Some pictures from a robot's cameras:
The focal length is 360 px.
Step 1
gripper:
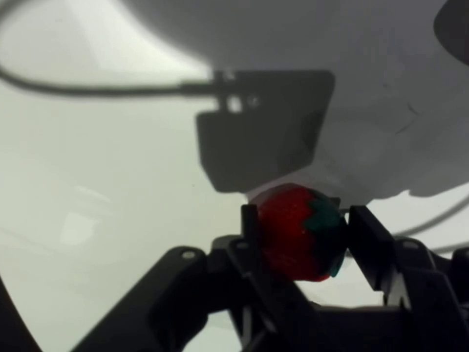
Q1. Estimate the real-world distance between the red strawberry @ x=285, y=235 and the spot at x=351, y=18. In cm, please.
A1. Approx. 9.1 cm.

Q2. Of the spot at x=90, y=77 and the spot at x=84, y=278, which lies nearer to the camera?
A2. The spot at x=90, y=77.

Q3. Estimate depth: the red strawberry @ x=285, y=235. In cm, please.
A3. Approx. 15.2 cm.

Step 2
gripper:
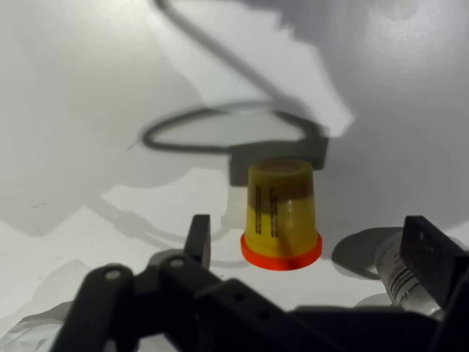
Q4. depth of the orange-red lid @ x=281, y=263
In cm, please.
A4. Approx. 20.4 cm.

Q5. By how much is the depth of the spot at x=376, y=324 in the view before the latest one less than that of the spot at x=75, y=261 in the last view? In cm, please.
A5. 17.8 cm.

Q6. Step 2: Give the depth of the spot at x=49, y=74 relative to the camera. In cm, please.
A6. Approx. 20.6 cm.

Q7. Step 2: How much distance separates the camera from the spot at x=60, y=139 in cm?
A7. Approx. 22.4 cm.

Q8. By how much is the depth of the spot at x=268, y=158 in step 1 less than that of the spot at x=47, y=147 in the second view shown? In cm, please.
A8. 5.2 cm.

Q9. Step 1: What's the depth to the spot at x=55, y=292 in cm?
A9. Approx. 23.5 cm.

